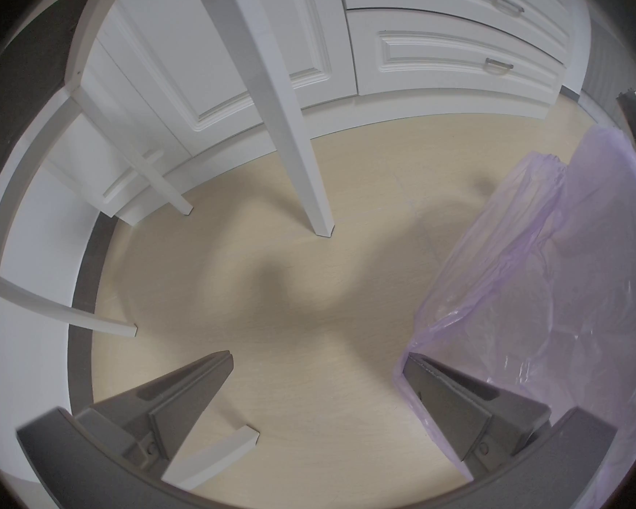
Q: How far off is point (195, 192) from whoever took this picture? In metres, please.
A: about 0.450 metres
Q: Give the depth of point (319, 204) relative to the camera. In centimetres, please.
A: about 22.7 centimetres
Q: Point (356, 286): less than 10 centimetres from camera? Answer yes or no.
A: no
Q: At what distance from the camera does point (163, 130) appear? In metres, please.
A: about 0.288 metres
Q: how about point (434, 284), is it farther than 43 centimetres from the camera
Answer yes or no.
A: no
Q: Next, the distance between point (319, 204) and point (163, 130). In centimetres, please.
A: about 39.8 centimetres
